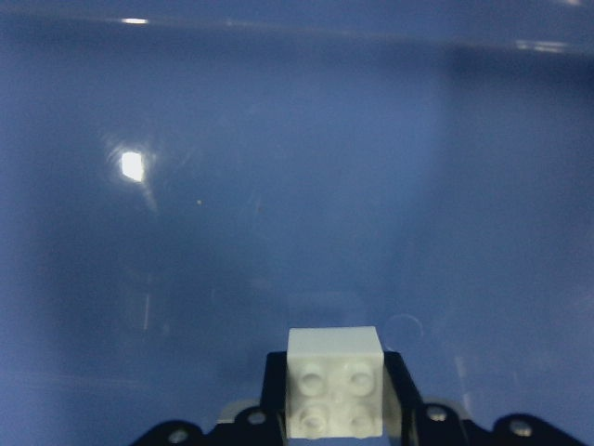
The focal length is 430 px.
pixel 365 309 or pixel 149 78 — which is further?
pixel 365 309

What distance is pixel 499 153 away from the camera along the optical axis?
15.7cm

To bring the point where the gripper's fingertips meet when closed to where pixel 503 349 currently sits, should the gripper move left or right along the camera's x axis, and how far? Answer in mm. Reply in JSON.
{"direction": "right", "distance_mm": 70}

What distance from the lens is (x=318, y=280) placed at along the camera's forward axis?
0.166 m

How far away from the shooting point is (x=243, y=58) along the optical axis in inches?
5.80

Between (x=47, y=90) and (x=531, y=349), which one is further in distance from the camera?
(x=531, y=349)

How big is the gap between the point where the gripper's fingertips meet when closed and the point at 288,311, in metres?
0.030

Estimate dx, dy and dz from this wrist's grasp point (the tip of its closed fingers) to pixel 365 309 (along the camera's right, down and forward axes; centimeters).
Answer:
(1.3, -2.4, 0.9)

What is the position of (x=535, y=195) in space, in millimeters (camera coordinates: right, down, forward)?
(89, -11, 161)

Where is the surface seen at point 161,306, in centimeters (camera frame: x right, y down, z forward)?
(-5.3, 3.2, 16.7)

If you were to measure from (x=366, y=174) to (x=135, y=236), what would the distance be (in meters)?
0.089

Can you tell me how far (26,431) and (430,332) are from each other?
172mm

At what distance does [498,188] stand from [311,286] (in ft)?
0.260

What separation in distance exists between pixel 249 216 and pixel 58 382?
0.341 ft

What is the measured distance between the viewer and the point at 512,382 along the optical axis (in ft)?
0.585

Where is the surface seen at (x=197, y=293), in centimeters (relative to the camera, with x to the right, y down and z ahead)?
(-4.0, 2.6, 16.6)

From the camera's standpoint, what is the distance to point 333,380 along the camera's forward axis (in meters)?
0.142

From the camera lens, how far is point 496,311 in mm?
171

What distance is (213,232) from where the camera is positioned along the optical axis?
161mm

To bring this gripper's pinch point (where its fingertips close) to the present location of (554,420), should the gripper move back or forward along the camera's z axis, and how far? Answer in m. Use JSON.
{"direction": "forward", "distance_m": 0.023}

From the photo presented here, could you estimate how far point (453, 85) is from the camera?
0.496 feet

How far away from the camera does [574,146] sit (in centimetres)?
15.7

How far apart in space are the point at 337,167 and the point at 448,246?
0.053 meters

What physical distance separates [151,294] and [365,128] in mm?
102
